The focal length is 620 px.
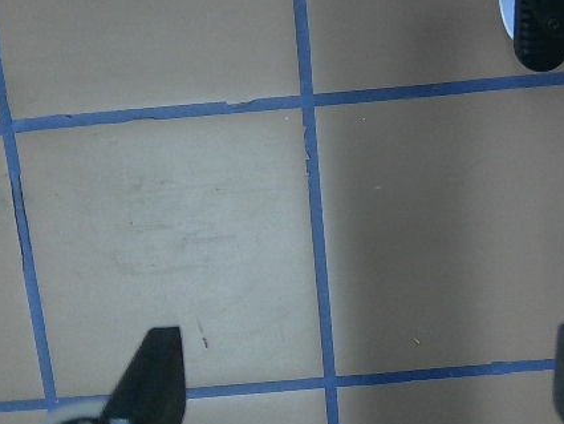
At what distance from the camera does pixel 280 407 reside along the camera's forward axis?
540mm

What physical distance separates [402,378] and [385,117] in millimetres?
220

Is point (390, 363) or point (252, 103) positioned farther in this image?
point (390, 363)

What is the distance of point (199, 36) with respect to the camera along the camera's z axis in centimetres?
47.7

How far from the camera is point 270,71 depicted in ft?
1.57

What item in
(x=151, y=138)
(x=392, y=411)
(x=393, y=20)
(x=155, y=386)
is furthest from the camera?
(x=392, y=411)

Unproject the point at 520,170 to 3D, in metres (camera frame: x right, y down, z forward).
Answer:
(0.190, -0.033, 0.482)

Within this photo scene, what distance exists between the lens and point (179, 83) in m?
0.49

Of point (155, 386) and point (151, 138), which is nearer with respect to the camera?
point (155, 386)

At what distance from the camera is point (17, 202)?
0.52 metres

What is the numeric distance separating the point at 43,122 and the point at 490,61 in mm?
353

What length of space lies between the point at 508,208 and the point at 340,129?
15.0cm

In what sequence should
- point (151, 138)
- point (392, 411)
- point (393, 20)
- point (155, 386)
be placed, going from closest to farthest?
point (155, 386) < point (393, 20) < point (151, 138) < point (392, 411)

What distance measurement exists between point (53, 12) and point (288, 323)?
30.7 cm

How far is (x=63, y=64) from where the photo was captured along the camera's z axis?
48.9cm

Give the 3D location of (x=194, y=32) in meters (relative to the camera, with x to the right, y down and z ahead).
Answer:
(-0.067, -0.138, 0.477)

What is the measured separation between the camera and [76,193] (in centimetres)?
51.1

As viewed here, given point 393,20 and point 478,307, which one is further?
point 478,307

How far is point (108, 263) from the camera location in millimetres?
523

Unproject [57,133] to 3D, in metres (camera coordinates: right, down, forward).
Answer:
(-0.177, -0.062, 0.502)

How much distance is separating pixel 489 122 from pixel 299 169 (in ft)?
0.50

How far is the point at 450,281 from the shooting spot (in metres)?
0.51

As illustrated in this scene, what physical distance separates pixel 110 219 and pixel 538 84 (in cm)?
35.6
